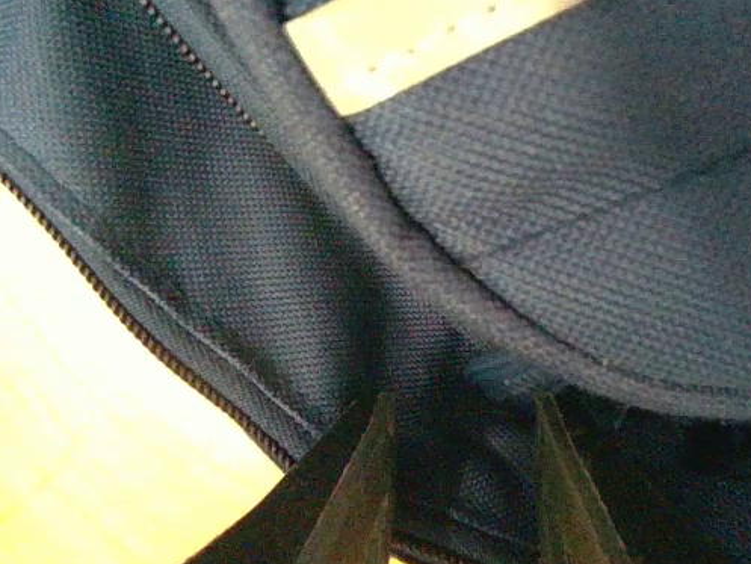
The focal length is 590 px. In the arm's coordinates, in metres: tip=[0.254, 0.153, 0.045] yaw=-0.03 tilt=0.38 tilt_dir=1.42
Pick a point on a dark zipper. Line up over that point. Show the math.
Dark zipper: pixel (425, 555)
Spot straight below the gripper: (465, 423)
Gap right in the image ~ -0.007 m
Gap up in the image ~ -0.016 m
Image right, in the arm's axes = (cos(yaw), sin(yaw)) = (cos(-0.03), sin(-0.03)) = (1.000, -0.030)
Image up, in the arm's axes = (-sin(yaw), cos(yaw)) = (0.030, 1.000)
Move = gap right * image right + gap up * image up = -0.007 * (1.000, -0.030) + (-0.016) * (0.030, 1.000) = (-0.007, -0.016) m
New position = tip + move = (0.254, 0.153) + (-0.007, -0.016) = (0.247, 0.137) m
Distance to move = sqrt((-0.007)**2 + (-0.016)**2) = 0.017 m
Already lined up (within 0.02 m)? 0.017 < 0.02, so yes
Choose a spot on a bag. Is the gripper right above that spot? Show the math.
Bag: pixel (647, 209)
Spot straight below the gripper: (465, 423)
Gap right in the image ~ 0.017 m
Gap up in the image ~ 0.037 m
Image right, in the arm's axes = (cos(yaw), sin(yaw)) = (cos(-0.03), sin(-0.03)) = (1.000, -0.030)
Image up, in the arm's axes = (-sin(yaw), cos(yaw)) = (0.030, 1.000)
Move = gap right * image right + gap up * image up = 0.017 * (1.000, -0.030) + 0.037 * (0.030, 1.000) = (0.018, 0.036) m
New position = tip + move = (0.254, 0.153) + (0.018, 0.036) = (0.272, 0.189) m
Distance to move = sqrt(0.018**2 + 0.036**2) = 0.040 m
Lined up (within 0.02 m)? 0.040 >= 0.02, so no
